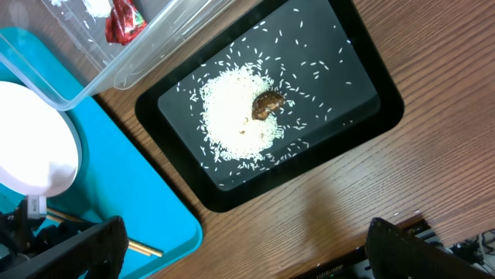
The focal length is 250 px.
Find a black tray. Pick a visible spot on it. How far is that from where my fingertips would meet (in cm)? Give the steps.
Where the fingertips would meet: pixel (244, 231), depth ≈ 9.5 cm
Black tray: pixel (354, 89), depth ≈ 29.9 cm
Forward = object depth - fingertip depth = 29.9 - 9.5 = 20.4 cm
Right of the fingertips ≈ 13.1 cm
Down from the fingertips ≈ -9.3 cm
Straight-line distance = √(forward² + right² + down²) = √(20.4² + 13.1² + (-9.3)²) = 26.0 cm
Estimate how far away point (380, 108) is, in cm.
30.1
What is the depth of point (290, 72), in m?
0.303
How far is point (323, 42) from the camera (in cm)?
28.6
